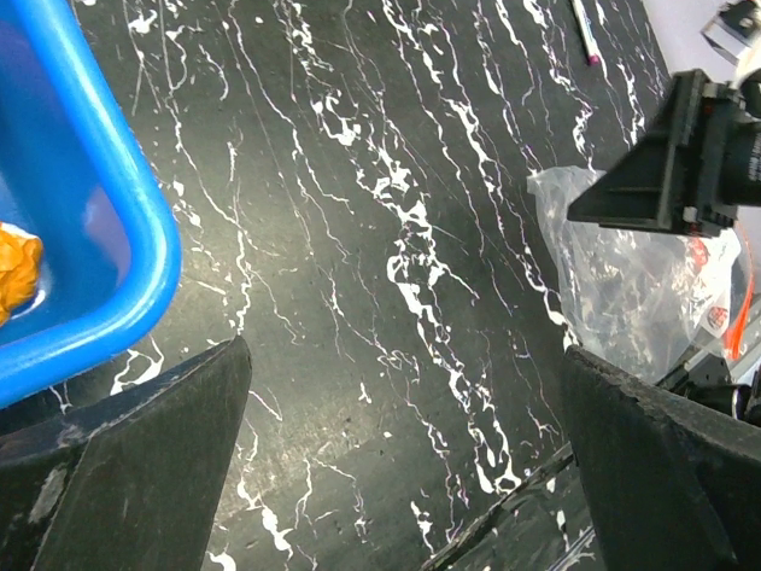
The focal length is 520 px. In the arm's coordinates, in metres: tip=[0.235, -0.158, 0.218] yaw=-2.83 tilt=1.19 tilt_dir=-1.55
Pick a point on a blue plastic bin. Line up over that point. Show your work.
Blue plastic bin: at (57, 178)
Going straight down, the gripper lands at: (212, 378)
Gap right in the image ≈ -0.093 m
Gap up in the image ≈ 0.088 m
Image right, in the arm's axes = (cos(yaw), sin(yaw)) = (cos(-2.83), sin(-2.83)) = (-0.952, -0.307)
Image up, in the arm's axes = (-sin(yaw), cos(yaw)) = (0.307, -0.952)
Move = gap right × image right + gap up × image up = -0.093 × (-0.952, -0.307) + 0.088 × (0.307, -0.952) = (0.116, -0.055) m
New position = tip + move = (0.235, -0.158) + (0.116, -0.055) = (0.351, -0.213) m
Length of the move = √(0.116² + (-0.055)²) = 0.128 m
Already lined up (within 0.02 m)? 0.128 ≥ 0.02, so no
